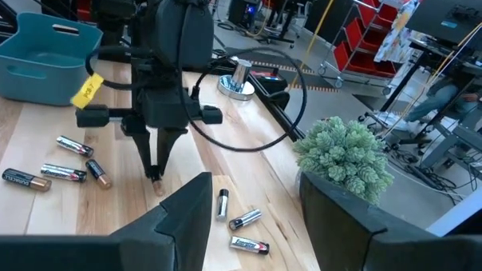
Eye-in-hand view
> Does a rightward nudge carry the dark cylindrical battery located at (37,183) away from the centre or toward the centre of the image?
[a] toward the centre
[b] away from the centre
[a]
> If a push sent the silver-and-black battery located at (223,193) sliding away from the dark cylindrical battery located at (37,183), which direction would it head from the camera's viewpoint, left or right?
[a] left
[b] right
[b]
